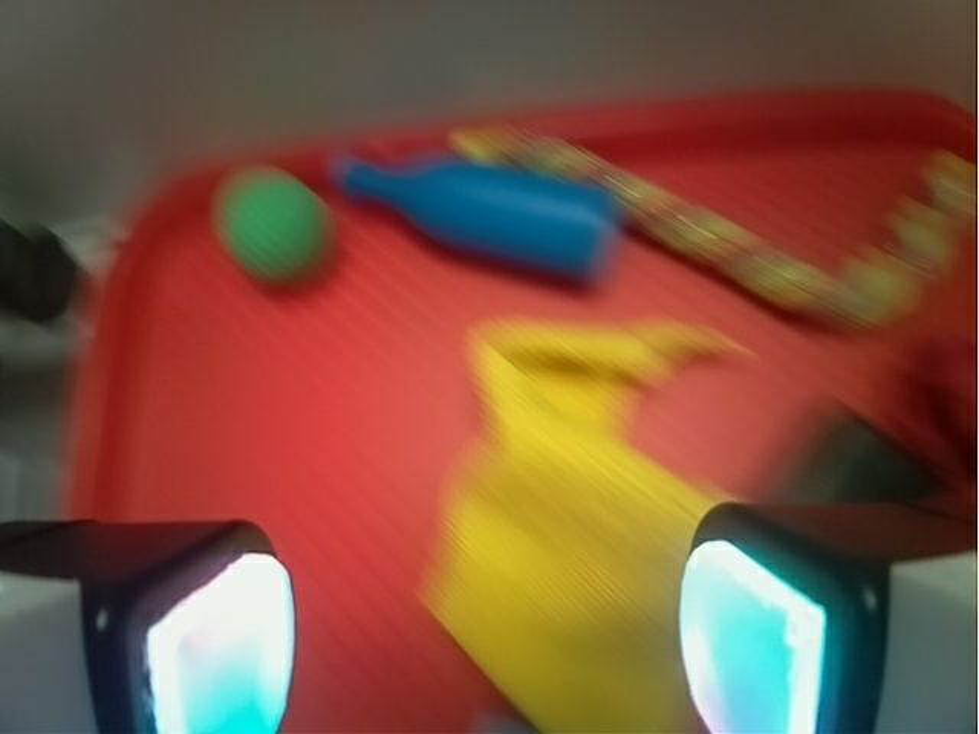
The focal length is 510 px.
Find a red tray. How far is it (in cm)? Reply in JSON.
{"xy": [311, 413], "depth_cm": 19.2}
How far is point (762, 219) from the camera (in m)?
0.19
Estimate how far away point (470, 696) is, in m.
0.16
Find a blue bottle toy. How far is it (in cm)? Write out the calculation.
Pixel: (536, 222)
Edges: (464, 253), (482, 165)
Size in pixels = √((482 - 464)² + (253 - 165)²) = 90 px
Real size ≈ 3.2 cm
Depth = focal length × real size / size in pixels = 510 × 3.2 / 90 = 18.1 cm
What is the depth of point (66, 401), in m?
0.21
